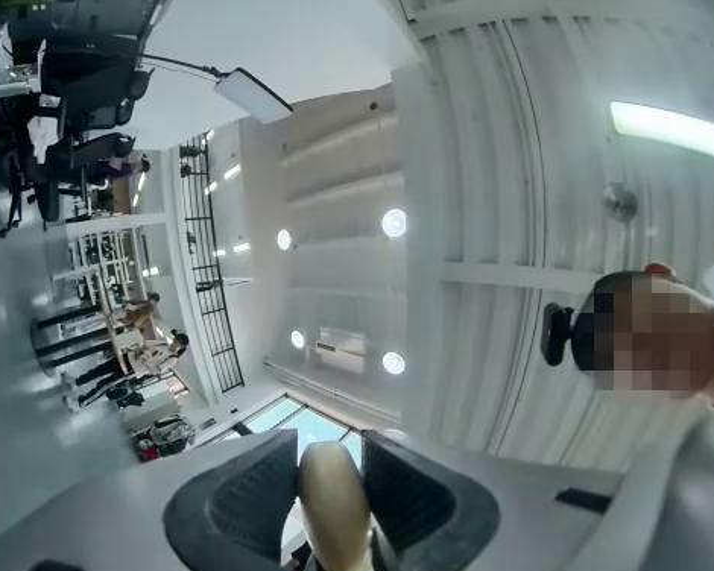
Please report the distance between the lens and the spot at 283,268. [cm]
About 764.6 cm.

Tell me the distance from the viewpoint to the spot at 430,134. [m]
It's roughly 1.477 m from the lens.

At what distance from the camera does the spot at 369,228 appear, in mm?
Roughly 6111 mm.

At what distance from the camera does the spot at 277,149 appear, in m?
I'd estimate 7.075 m.

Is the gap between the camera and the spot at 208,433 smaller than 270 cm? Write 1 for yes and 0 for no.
0

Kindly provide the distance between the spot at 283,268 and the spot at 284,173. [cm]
It's about 325.1 cm.

